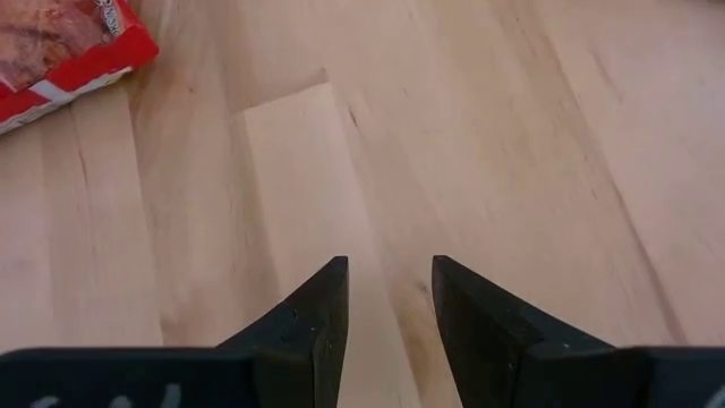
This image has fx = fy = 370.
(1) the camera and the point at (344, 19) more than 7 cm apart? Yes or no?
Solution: yes
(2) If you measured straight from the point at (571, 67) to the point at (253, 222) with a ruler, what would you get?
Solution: about 14.5 cm
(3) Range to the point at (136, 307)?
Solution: about 14.9 cm
